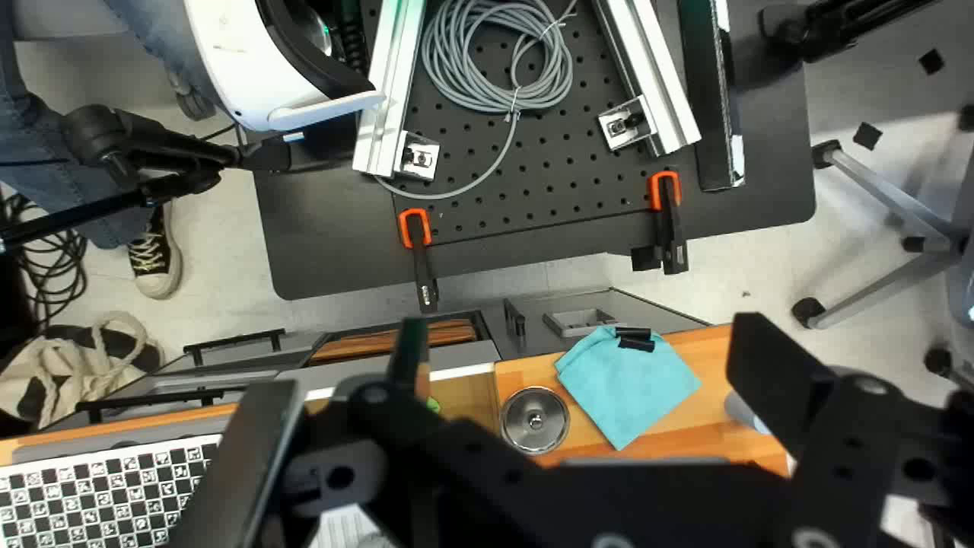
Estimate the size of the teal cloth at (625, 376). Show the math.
Real span ≈ 15.1 cm
Edges: (591, 334), (660, 418)
Apparent span = √((660 - 591)² + (418 - 334)²) = 109 px
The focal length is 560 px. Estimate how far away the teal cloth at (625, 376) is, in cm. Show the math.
Distance = focal length · real span / apparent span = 560 · 15.1 / 109 = 77.6 cm
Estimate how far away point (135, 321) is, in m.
1.308
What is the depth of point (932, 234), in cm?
137.8
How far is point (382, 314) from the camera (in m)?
1.364
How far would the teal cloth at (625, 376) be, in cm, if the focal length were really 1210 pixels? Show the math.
Distance = focal length · real span / apparent span = 1210 · 15.1 / 109 = 167.6 cm
